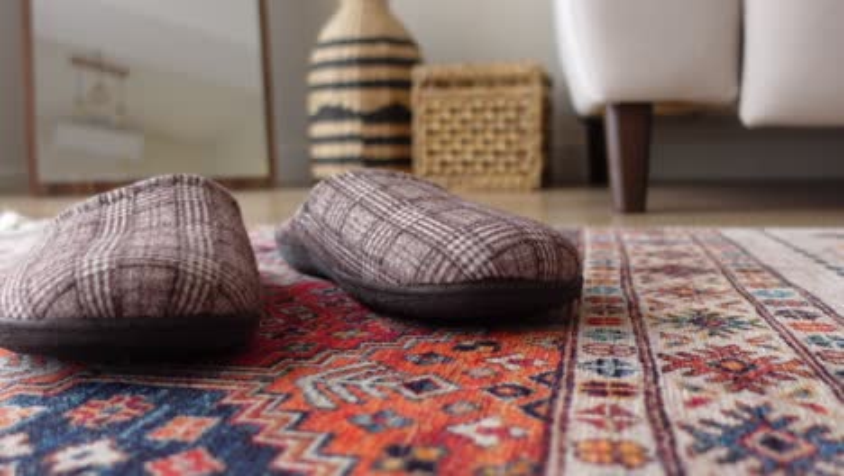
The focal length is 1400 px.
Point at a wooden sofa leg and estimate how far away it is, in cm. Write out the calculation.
Position in the image: (628, 154)
Edge pixels: (628, 103), (630, 211)
Apparent size = sqrt((630 - 628)**2 + (211 - 103)**2) = 108 px
Physical size ~ 14.2 cm
Depth = focal length * physical size / apparent size = 1400 * 14.2 / 108 = 184.1 cm
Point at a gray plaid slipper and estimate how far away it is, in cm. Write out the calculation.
Position in the image: (428, 251)
Edge pixels: (287, 222), (579, 283)
Apparent size = sqrt((579 - 287)**2 + (283 - 222)**2) = 298 px
Physical size ~ 22.8 cm
Depth = focal length * physical size / apparent size = 1400 * 22.8 / 298 = 107.1 cm
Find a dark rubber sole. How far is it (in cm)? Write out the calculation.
Position in the image: (444, 294)
Edge pixels: (282, 255), (570, 302)
Apparent size = sqrt((570 - 282)**2 + (302 - 255)**2) = 292 px
Physical size ~ 21.7 cm
Depth = focal length * physical size / apparent size = 1400 * 21.7 / 292 = 104.0 cm
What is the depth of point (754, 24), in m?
1.759
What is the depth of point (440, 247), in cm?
105.0
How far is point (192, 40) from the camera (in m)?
2.684
